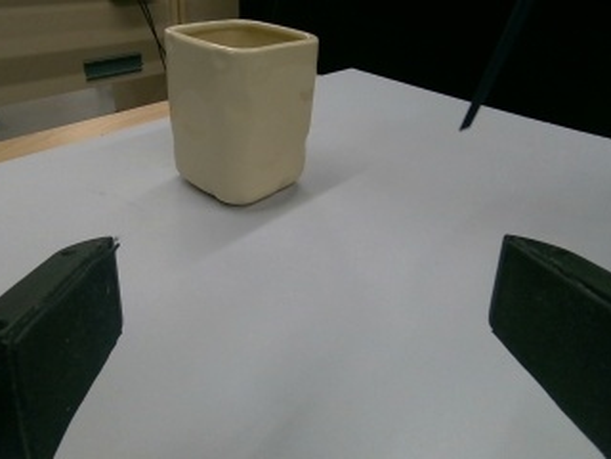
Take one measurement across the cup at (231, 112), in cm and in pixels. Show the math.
Actual span ≈ 9.6 cm
Edges: (170, 112), (310, 112)
Span in the image = 310 - 170 = 140 px
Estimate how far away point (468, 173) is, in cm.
35.8
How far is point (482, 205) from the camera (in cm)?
31.4
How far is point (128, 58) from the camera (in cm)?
143.3
